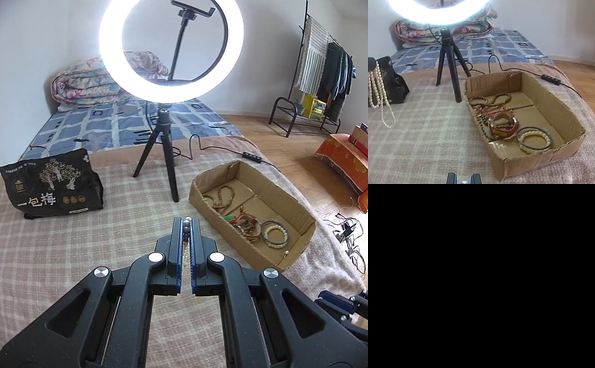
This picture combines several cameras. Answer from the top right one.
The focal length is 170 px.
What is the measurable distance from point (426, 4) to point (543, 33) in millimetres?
1221

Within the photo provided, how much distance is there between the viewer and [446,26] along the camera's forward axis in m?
0.41

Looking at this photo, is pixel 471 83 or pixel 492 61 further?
pixel 492 61

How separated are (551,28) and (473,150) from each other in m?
1.73

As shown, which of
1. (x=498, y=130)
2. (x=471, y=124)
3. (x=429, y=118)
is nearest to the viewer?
(x=498, y=130)

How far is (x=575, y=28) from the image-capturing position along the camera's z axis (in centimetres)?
155.0

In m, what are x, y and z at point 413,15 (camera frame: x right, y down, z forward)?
(-0.158, -0.204, 0.359)

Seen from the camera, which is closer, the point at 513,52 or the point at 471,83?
the point at 471,83

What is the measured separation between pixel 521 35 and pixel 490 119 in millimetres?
1177

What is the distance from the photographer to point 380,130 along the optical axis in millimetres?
349

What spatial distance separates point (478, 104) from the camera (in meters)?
0.38

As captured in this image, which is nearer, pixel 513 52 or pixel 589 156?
pixel 589 156

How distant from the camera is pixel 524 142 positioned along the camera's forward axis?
293 millimetres

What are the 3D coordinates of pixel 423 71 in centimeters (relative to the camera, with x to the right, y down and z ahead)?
(-23.3, -9.0, 64.6)

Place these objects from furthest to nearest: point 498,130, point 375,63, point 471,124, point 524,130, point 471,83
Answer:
point 471,83 > point 471,124 > point 524,130 > point 498,130 > point 375,63

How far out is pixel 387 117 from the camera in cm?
39.7

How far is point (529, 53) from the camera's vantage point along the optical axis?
87.3cm

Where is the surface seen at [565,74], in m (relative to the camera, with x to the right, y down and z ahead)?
(0.787, -0.203, 1.407)

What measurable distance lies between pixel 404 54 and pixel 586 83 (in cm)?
149.3

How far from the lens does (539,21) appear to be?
5.144ft

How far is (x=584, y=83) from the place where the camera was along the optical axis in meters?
1.28

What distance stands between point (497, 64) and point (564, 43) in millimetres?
1419

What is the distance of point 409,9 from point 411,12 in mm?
10
